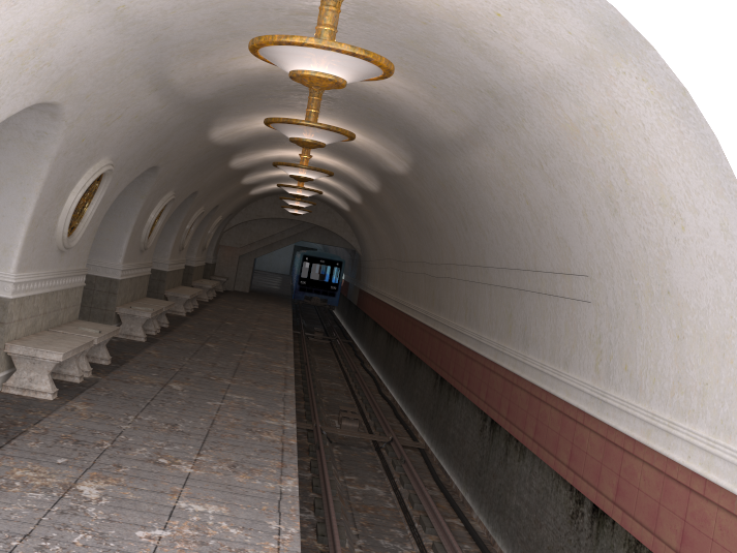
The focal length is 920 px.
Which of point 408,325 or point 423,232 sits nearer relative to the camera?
point 423,232

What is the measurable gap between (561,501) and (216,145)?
905 cm

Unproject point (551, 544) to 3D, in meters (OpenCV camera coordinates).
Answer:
(1.75, 2.57, 9.03)

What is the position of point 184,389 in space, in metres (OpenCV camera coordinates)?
(-2.31, 1.41, 11.42)

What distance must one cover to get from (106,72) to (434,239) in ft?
30.0

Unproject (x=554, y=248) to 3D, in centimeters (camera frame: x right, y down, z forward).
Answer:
(184, -28, 922)

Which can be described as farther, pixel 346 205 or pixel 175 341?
pixel 346 205

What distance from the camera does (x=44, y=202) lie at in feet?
30.7

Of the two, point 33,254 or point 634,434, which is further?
point 33,254

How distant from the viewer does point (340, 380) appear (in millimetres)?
23619

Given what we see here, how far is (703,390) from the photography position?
6.20 meters

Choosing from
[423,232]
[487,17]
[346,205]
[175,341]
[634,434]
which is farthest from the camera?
[346,205]

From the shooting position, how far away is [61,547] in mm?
5311

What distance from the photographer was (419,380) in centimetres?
1831

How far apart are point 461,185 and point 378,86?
2.24 m

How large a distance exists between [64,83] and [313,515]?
5.73m

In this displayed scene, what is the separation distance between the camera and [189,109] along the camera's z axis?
11.4 m

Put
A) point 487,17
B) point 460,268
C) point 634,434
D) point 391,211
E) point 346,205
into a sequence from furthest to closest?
point 346,205 → point 391,211 → point 460,268 → point 634,434 → point 487,17

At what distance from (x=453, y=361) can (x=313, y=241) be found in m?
22.1

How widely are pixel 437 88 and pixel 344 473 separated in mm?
6543

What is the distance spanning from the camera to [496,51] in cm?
707

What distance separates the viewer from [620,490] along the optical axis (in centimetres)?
735

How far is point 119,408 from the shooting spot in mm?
9504
